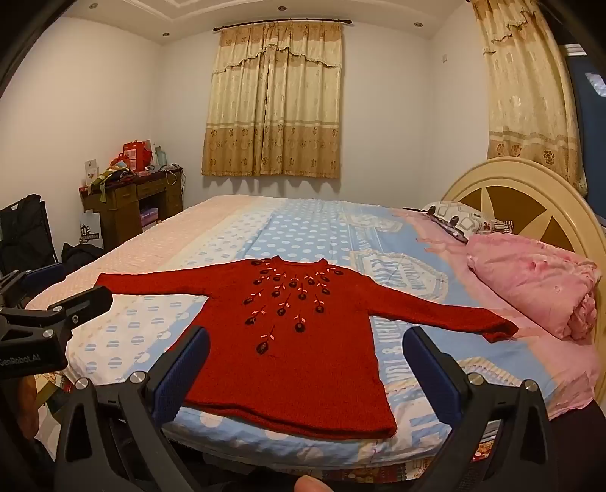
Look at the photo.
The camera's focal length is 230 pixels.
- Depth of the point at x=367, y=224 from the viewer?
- 110 cm.
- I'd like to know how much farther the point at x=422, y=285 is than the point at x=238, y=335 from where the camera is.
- 23 cm.
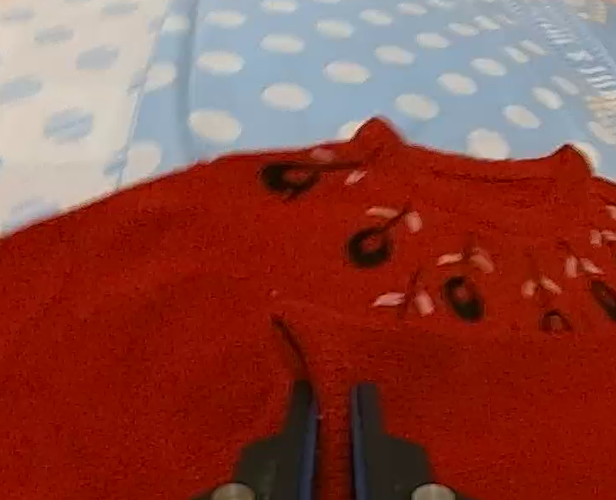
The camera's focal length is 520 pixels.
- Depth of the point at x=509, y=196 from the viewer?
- 29 cm.
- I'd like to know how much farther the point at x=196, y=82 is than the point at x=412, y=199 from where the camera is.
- 4 cm.
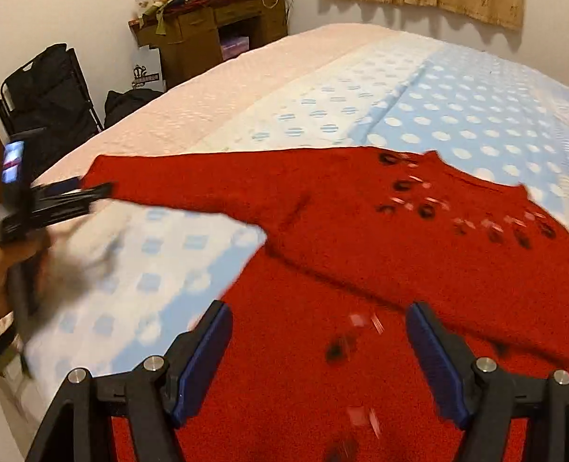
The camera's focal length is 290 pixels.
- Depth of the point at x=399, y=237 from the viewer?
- 29 cm.
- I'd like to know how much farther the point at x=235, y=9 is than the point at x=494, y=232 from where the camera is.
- 133 cm.
